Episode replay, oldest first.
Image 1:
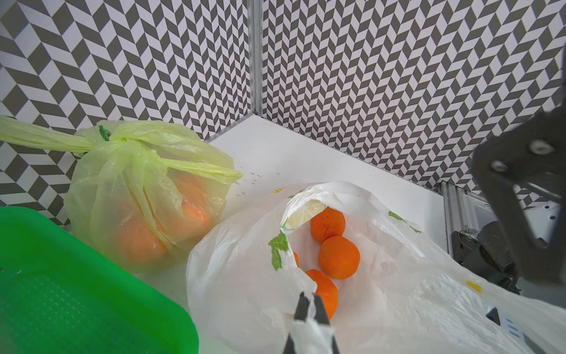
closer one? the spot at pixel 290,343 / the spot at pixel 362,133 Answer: Between the spot at pixel 362,133 and the spot at pixel 290,343, the nearer to the camera turns out to be the spot at pixel 290,343.
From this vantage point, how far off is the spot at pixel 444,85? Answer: The camera sees the spot at pixel 444,85 at a depth of 49.4 cm.
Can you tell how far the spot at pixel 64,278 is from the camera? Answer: The spot at pixel 64,278 sits 29.8 cm from the camera.
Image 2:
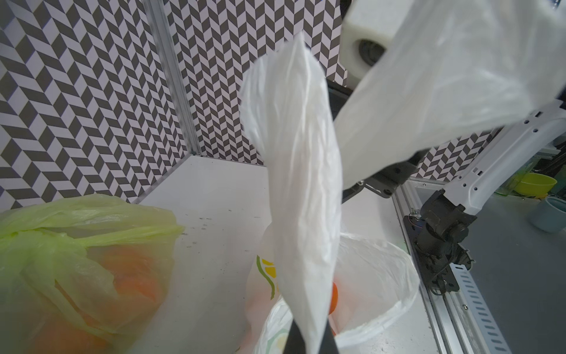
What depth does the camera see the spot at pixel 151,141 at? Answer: From the look of it, the spot at pixel 151,141 is 55.3 cm from the camera.
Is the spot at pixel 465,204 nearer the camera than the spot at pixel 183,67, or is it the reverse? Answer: Between the spot at pixel 465,204 and the spot at pixel 183,67, the lens is nearest to the spot at pixel 465,204.
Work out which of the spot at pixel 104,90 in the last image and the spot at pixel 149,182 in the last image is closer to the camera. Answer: Looking at the spot at pixel 104,90 in the last image and the spot at pixel 149,182 in the last image, what sits nearer the lens is the spot at pixel 104,90 in the last image.
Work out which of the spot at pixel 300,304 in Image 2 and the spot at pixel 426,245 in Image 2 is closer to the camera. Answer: Between the spot at pixel 426,245 in Image 2 and the spot at pixel 300,304 in Image 2, the nearer to the camera turns out to be the spot at pixel 300,304 in Image 2.
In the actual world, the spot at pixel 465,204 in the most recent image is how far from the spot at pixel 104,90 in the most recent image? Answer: The spot at pixel 465,204 in the most recent image and the spot at pixel 104,90 in the most recent image sit about 75.3 cm from each other.
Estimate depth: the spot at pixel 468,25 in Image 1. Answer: In camera coordinates, the spot at pixel 468,25 in Image 1 has a depth of 42.0 cm.
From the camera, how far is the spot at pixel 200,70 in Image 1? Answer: From the lens, the spot at pixel 200,70 in Image 1 is about 50.1 cm away.
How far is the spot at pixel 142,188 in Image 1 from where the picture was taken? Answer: The distance between the camera and the spot at pixel 142,188 in Image 1 comes out to 26.9 cm.
